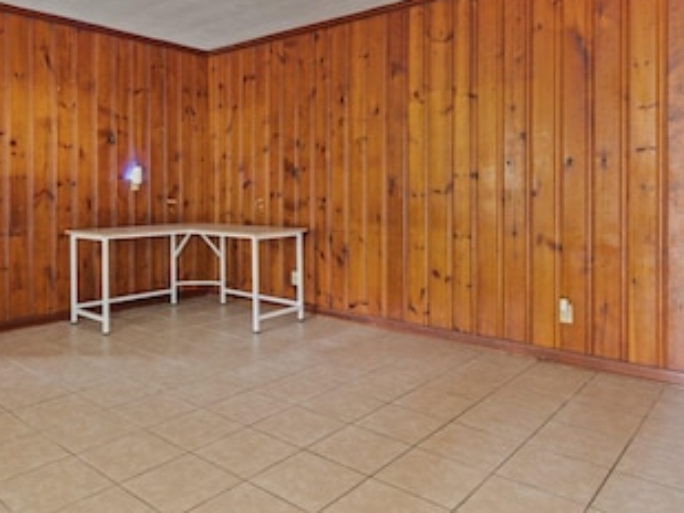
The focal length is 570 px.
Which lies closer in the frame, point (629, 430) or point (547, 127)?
point (629, 430)

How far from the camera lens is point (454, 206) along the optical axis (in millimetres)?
4234

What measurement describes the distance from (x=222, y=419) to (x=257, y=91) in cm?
349

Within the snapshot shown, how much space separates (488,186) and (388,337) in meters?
1.34

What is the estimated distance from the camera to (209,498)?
84.8 inches

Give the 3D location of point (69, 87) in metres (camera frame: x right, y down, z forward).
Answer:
(-2.38, -1.48, 4.58)

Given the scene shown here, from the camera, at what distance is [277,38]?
16.8ft

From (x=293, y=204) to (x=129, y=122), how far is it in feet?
5.71

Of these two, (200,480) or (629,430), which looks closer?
(200,480)

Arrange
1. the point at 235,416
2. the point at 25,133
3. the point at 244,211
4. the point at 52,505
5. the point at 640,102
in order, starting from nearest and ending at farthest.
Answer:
the point at 52,505, the point at 235,416, the point at 640,102, the point at 25,133, the point at 244,211

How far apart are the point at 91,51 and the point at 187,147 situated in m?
1.35

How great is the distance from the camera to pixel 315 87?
4935 millimetres

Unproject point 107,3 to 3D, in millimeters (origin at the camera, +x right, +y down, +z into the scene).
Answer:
(-1844, -1987, 4074)

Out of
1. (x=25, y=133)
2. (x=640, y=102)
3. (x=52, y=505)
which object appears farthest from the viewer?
(x=25, y=133)

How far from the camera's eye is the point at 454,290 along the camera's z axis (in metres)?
4.30

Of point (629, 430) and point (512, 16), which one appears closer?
point (629, 430)

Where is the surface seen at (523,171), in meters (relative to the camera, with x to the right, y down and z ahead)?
(1.19, -0.60, 3.90)

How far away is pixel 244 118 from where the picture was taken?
5.50m

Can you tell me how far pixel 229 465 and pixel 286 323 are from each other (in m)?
2.43

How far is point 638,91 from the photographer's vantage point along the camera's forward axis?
346 centimetres

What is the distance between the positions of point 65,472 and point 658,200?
3385mm

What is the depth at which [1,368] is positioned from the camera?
349cm

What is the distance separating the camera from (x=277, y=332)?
4.52 metres
